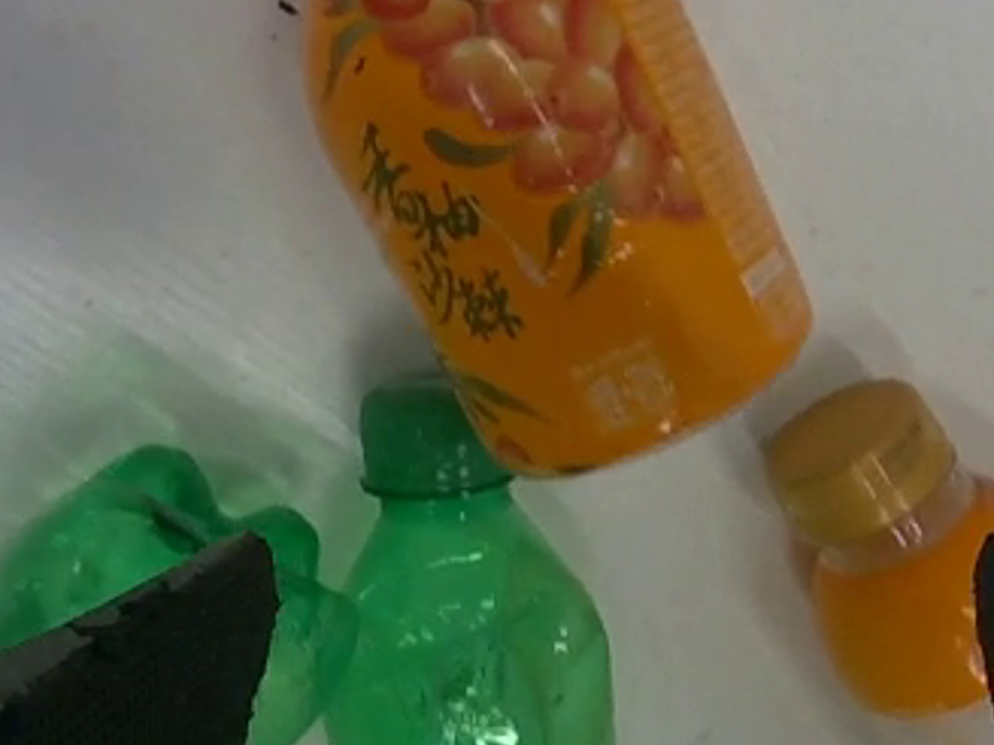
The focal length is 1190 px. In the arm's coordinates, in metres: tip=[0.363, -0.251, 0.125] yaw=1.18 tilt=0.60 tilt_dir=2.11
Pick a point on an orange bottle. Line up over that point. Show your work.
Orange bottle: at (868, 480)
Going straight down, the gripper lands at: (480, 447)
Gap right in the image ≈ 0.086 m
Gap up in the image ≈ -0.024 m
Image right, in the arm's axes = (cos(yaw), sin(yaw)) = (cos(1.18), sin(1.18)) = (0.381, 0.925)
Image up, in the arm's axes = (-sin(yaw), cos(yaw)) = (-0.925, 0.381)
Move = gap right × image right + gap up × image up = 0.086 × (0.381, 0.925) + (-0.024) × (-0.925, 0.381) = (0.055, 0.070) m
New position = tip + move = (0.363, -0.251) + (0.055, 0.070) = (0.418, -0.181) m
Length of the move = √(0.055² + 0.070²) = 0.089 m
Lined up to begin with (within 0.02 m)? 0.089 ≥ 0.02, so no
